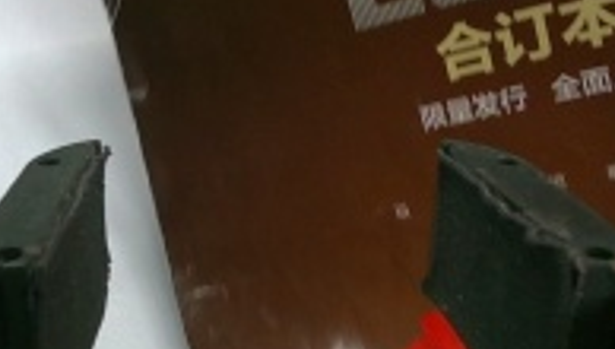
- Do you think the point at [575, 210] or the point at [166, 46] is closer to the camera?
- The point at [575, 210].
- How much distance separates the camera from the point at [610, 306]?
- 3.0 in.
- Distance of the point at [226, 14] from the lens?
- 7.6 in.
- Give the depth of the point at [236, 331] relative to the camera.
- 7.8 in.
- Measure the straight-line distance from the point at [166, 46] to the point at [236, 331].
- 3.4 in.
